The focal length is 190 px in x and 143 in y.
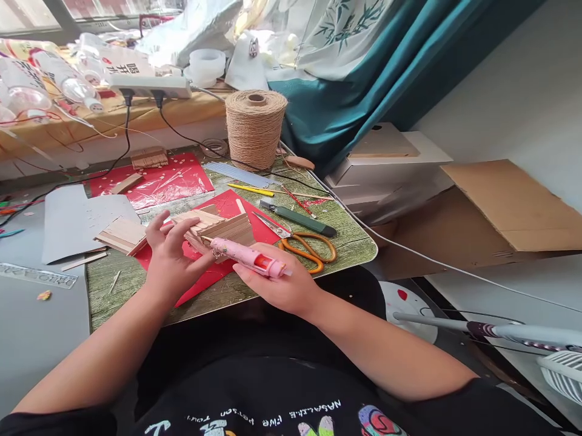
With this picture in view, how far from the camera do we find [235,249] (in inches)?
8.70

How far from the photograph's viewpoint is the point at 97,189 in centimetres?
39.3

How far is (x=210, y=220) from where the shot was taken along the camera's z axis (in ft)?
0.886

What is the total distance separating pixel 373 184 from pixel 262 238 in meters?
0.591

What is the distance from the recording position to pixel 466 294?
38.47 inches

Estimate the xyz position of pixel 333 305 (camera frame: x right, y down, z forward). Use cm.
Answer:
(5.0, 14.7, 25.7)

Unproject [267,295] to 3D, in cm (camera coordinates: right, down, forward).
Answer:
(-2.9, 12.4, 22.7)

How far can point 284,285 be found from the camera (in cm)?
23.0

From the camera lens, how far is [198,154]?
529 millimetres

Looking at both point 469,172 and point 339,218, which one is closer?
point 339,218

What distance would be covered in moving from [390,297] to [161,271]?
1.155 metres

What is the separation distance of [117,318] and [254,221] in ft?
1.041

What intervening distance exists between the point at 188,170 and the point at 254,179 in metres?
0.190

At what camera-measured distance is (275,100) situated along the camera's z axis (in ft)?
1.318

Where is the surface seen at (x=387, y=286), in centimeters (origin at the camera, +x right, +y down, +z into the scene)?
(47.5, 47.1, 112.6)

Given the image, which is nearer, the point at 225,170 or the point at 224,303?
the point at 224,303

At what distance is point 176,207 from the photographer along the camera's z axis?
1.347ft

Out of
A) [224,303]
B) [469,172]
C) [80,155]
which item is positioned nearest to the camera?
[224,303]

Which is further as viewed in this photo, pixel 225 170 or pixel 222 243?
pixel 225 170

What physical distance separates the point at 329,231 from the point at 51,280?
0.583m

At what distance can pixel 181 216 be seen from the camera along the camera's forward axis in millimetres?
291

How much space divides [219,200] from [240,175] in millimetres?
119

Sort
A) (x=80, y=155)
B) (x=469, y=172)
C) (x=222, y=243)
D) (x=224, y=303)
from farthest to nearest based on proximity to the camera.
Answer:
(x=469, y=172) → (x=80, y=155) → (x=224, y=303) → (x=222, y=243)
